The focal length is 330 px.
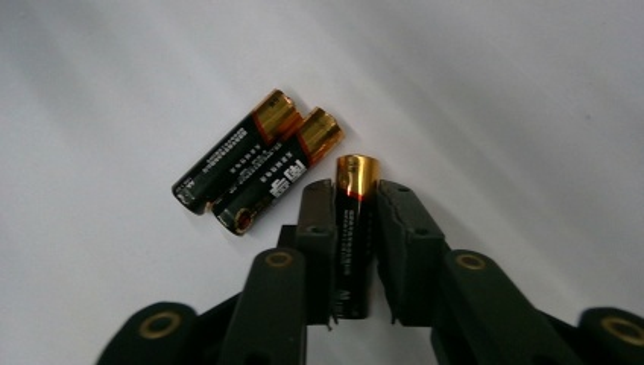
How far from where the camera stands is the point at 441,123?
115 mm

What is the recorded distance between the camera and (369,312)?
106 mm

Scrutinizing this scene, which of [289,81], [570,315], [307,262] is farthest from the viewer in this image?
[289,81]

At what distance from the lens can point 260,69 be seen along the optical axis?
12.9cm

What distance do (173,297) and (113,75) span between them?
95 millimetres

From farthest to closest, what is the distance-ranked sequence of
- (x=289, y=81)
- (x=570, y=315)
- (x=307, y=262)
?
(x=289, y=81) > (x=570, y=315) > (x=307, y=262)

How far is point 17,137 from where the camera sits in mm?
137

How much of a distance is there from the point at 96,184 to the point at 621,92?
19.2 centimetres

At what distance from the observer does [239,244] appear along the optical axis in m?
0.117

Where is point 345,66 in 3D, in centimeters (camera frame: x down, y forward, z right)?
(-4.4, 12.4, 0.9)

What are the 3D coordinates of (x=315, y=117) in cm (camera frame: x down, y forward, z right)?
(-2.1, 10.7, -0.2)

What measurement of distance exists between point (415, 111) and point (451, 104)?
1.3 cm

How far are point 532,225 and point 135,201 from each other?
14.0 centimetres

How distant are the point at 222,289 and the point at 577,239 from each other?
117mm

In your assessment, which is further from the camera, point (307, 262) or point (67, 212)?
point (67, 212)

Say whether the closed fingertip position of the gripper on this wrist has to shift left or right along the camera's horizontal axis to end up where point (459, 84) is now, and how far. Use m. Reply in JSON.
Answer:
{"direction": "right", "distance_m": 0.040}

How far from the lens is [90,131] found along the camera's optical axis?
13.3cm

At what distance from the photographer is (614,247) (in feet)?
0.332

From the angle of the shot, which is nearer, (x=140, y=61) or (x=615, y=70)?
(x=615, y=70)

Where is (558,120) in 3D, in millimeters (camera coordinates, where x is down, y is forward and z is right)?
(-21, 111, 80)

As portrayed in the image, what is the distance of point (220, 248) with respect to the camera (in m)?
0.117

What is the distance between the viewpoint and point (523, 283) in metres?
0.103

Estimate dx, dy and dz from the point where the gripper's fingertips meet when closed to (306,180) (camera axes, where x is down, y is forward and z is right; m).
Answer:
(-0.007, 0.006, -0.014)

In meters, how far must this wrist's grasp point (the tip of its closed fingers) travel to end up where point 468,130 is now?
0.049

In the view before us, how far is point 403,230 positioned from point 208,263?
0.254 feet

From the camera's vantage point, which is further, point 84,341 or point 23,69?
point 23,69

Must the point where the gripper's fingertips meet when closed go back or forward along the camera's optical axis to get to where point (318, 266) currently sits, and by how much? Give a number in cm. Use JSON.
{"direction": "back", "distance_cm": 4.5}
